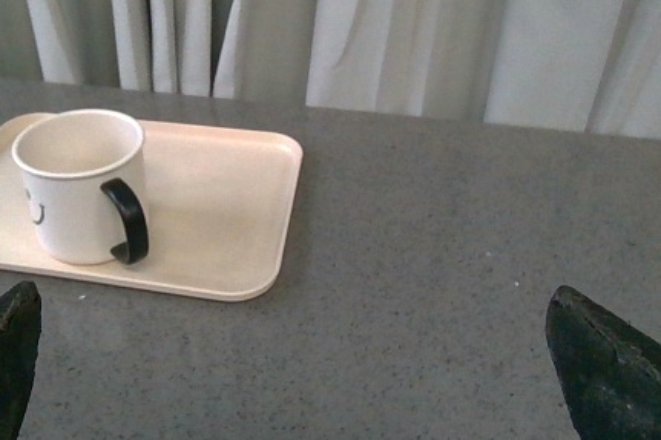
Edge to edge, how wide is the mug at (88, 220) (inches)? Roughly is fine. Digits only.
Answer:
3
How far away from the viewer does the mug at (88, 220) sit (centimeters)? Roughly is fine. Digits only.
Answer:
43
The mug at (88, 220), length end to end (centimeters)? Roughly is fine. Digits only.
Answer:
12
